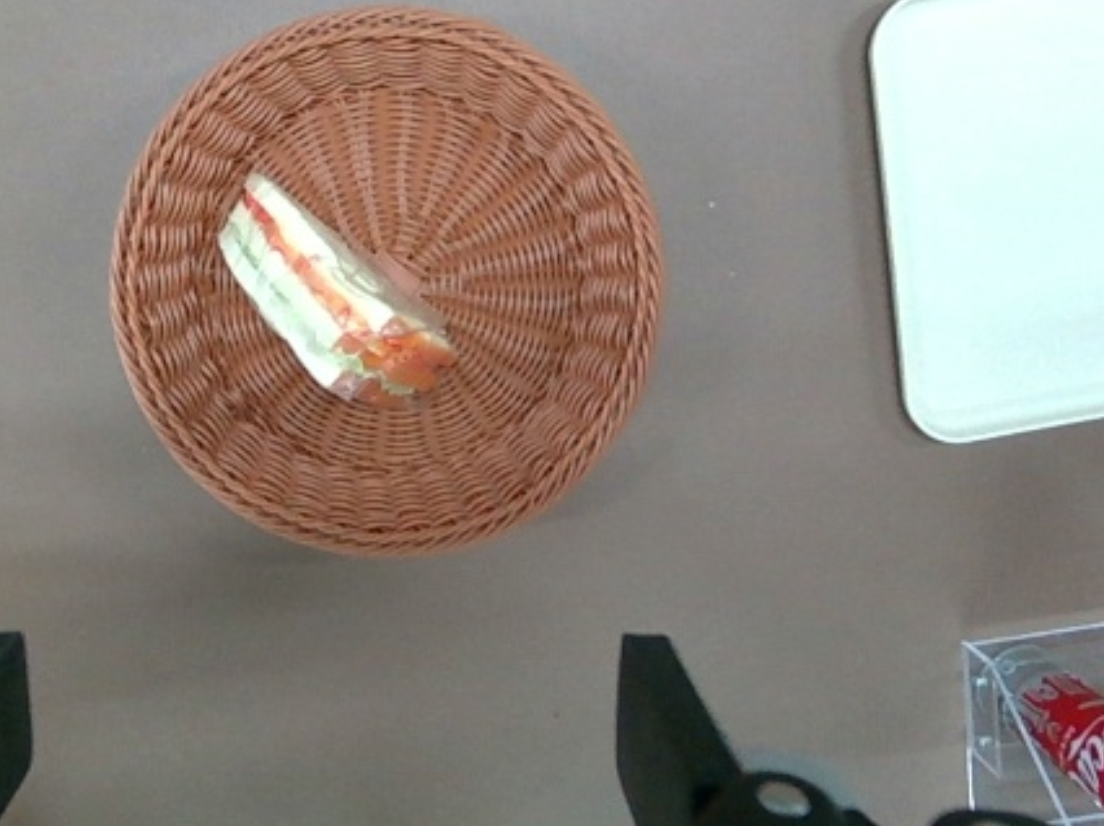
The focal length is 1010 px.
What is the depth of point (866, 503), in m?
0.610
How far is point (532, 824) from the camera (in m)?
0.640
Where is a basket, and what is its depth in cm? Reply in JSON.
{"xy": [581, 366], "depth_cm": 56.6}
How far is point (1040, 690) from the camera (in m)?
0.582
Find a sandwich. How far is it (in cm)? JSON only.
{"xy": [327, 291], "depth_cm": 48.1}
